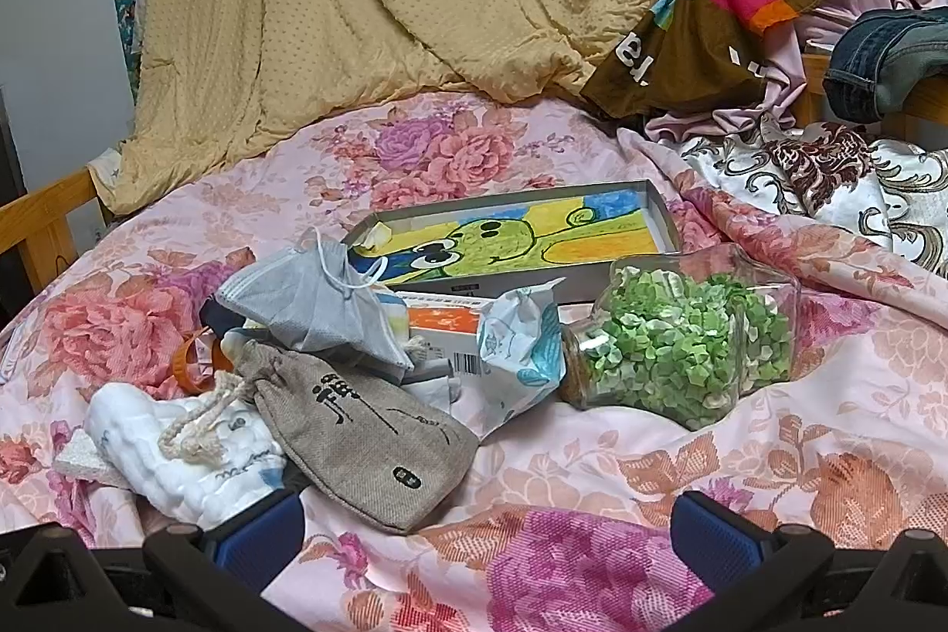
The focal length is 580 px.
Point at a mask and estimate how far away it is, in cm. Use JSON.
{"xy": [319, 300], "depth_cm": 31.8}
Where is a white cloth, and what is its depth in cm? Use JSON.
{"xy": [148, 451], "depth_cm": 23.9}
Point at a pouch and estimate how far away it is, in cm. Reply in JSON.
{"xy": [365, 439], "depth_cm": 27.9}
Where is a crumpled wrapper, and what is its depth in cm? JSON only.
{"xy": [520, 346], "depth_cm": 33.0}
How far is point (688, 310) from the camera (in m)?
0.36
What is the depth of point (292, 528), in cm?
11.6
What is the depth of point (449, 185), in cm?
84.6
